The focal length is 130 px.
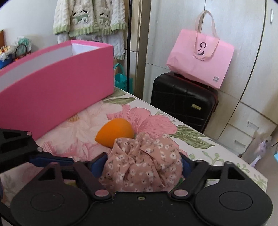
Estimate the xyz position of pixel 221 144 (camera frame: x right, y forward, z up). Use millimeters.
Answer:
(628, 867, -227)

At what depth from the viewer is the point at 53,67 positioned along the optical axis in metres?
0.158

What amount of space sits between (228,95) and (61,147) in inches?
33.62

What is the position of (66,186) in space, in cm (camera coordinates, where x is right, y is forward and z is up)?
(-3.8, 5.5, -3.7)

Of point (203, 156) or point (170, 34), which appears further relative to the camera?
point (170, 34)

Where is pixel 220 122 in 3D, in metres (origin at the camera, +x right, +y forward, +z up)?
(0.559, 0.800, -0.051)

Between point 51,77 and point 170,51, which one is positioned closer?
point 51,77

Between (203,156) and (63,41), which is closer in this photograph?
(203,156)

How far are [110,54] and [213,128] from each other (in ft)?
2.899

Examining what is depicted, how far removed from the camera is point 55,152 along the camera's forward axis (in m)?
0.169

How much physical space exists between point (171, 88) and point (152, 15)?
0.532 metres

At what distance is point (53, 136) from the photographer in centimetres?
19.1

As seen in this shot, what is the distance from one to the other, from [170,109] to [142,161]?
2.086 ft

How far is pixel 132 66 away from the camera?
1176mm

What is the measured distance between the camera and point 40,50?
0.260 m

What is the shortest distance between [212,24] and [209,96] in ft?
1.395

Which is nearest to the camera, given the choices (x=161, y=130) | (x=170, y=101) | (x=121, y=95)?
(x=161, y=130)

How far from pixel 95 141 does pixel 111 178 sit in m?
0.091

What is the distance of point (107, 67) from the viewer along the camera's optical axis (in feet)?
0.809

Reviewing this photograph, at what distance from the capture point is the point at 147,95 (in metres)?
1.098

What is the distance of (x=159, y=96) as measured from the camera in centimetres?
74.2

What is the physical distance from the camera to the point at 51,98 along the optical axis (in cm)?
18.0

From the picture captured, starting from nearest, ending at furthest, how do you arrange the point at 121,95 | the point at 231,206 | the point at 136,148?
the point at 231,206 < the point at 136,148 < the point at 121,95
